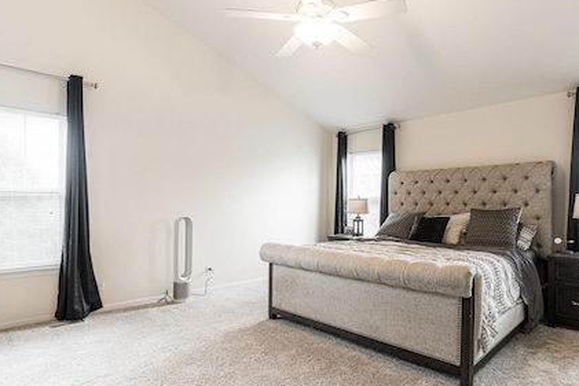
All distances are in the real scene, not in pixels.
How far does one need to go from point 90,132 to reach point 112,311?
1.87 metres

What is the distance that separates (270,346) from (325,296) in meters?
0.59

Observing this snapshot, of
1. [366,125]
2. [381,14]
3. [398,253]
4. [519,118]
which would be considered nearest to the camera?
[381,14]

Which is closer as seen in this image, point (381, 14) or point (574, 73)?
point (381, 14)

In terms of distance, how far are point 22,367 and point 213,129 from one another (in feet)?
10.3

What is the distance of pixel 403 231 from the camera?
4244 millimetres

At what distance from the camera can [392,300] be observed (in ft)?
8.50

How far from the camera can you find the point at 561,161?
373cm

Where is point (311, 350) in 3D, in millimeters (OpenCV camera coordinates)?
(184, 1236, 2867)

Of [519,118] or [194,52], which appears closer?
[519,118]

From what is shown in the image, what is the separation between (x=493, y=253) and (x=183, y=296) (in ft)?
11.1

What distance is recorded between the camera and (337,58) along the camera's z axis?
172 inches

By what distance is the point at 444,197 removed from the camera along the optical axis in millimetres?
4490

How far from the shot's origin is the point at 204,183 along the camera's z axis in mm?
4954

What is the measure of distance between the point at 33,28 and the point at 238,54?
79.9 inches

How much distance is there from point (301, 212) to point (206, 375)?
364 cm

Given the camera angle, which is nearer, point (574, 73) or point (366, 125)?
point (574, 73)

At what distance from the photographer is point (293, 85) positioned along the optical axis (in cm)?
526

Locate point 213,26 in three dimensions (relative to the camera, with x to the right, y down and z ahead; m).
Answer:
(-0.83, -1.90, 4.54)

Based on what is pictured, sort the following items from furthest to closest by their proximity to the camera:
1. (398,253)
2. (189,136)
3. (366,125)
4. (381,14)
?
(366,125)
(189,136)
(398,253)
(381,14)

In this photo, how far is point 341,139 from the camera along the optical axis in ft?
20.0

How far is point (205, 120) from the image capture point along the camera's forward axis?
4961 millimetres

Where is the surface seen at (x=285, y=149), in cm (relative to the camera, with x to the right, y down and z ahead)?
(-3, -66, 575)
